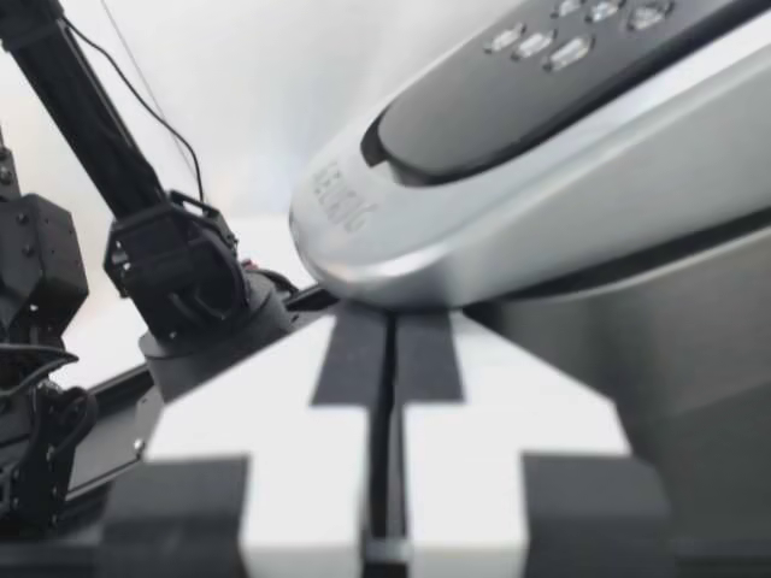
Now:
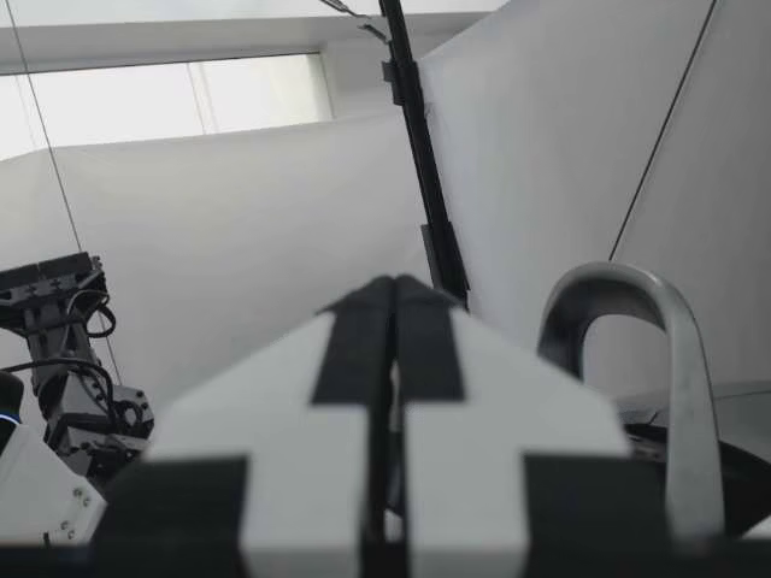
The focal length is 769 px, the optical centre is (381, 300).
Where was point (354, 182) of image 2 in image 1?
out of view
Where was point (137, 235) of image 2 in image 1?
out of view
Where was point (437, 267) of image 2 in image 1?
out of view
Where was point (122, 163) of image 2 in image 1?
out of view
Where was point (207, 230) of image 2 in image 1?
out of view
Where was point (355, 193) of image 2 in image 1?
out of view
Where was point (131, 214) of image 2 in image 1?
out of view
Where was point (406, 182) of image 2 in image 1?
out of view
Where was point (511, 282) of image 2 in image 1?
out of view
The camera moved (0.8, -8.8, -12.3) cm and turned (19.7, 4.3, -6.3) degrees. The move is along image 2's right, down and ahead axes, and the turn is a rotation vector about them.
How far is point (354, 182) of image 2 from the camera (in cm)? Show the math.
In image 1: out of view, so can't triangulate
Estimated depth ≈ 99.8 cm
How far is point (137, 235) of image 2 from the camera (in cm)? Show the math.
In image 1: out of view, so can't triangulate
Estimated depth ≈ 96.9 cm
